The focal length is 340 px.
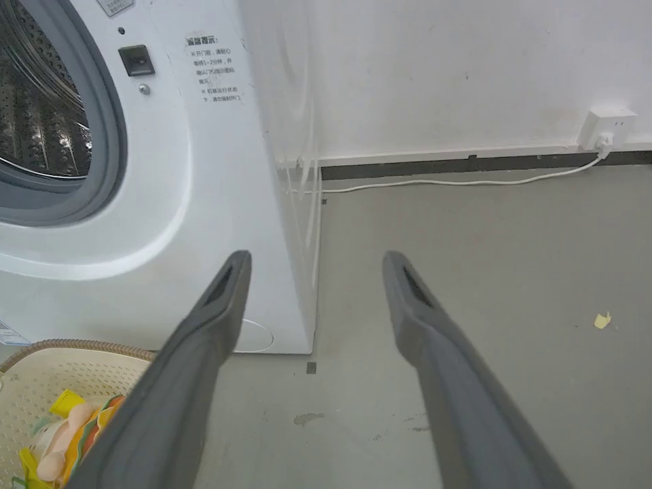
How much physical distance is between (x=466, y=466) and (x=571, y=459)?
555mm

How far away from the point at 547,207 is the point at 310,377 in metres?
0.662

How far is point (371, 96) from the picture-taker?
2.537 ft

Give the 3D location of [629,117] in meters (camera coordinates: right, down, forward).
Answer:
(0.686, -0.287, 0.756)

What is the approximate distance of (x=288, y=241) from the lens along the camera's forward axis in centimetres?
36.3

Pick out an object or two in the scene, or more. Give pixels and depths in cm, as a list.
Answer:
- socket (608, 125): 77.0 cm

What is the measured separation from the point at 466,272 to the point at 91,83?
2.177ft

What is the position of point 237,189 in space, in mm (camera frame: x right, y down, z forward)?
(-85, -52, 312)

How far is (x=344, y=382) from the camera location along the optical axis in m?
0.545

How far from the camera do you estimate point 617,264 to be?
663 millimetres

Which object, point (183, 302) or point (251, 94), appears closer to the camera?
point (251, 94)

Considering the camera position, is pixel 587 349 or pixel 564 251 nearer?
pixel 587 349

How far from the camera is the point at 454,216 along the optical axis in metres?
0.793

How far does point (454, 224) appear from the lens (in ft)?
2.549

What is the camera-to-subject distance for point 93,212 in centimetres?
37.1

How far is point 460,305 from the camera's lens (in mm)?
629

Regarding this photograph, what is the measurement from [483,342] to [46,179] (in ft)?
2.349

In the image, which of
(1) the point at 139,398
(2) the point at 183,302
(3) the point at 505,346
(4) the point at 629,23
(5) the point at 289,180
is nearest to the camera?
(1) the point at 139,398
